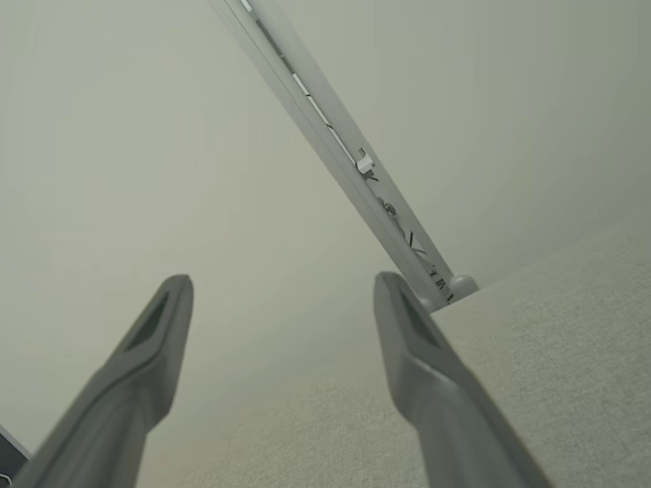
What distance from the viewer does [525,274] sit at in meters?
0.435

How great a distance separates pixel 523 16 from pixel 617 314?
1.383 feet

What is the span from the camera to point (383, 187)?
68.7 cm

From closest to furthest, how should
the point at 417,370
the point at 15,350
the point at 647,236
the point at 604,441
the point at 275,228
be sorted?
the point at 417,370 < the point at 604,441 < the point at 647,236 < the point at 275,228 < the point at 15,350

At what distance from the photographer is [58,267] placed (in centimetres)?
77.0

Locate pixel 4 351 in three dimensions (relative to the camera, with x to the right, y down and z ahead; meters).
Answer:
(-0.645, 0.219, 0.850)

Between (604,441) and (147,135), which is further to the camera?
(147,135)

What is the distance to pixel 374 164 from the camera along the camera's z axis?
0.675 metres

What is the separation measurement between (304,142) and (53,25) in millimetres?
415

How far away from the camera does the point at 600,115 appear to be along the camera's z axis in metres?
0.611

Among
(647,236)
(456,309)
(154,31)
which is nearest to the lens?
(647,236)

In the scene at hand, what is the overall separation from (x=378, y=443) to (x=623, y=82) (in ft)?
1.797

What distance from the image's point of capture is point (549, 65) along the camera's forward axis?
593 millimetres

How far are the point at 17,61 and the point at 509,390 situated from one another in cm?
77.1

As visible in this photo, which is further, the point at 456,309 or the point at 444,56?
the point at 444,56

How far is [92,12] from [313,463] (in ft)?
2.116

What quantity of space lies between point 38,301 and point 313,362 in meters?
0.524

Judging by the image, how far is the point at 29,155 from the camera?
2.261 feet

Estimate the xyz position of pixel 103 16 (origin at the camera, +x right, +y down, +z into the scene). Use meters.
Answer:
(-0.320, -0.329, 0.595)

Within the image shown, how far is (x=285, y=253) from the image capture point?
733 millimetres

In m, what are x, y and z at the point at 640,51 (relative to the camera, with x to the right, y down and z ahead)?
(0.389, -0.238, 0.572)

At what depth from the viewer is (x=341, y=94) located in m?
0.642

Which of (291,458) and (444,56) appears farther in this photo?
(444,56)
